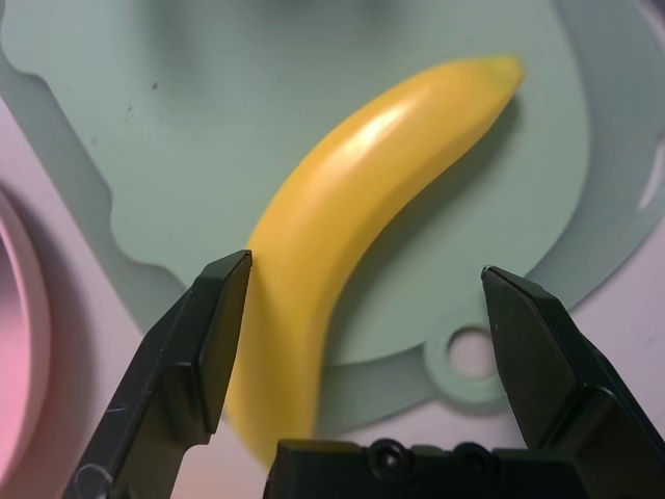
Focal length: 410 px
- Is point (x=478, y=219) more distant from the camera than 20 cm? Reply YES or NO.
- NO.
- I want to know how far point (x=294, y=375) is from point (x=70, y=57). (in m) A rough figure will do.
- 0.17 m.
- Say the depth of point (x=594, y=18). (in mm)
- 136 mm.
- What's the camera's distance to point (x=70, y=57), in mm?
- 176 mm.
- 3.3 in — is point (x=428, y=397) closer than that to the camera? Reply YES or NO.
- NO.
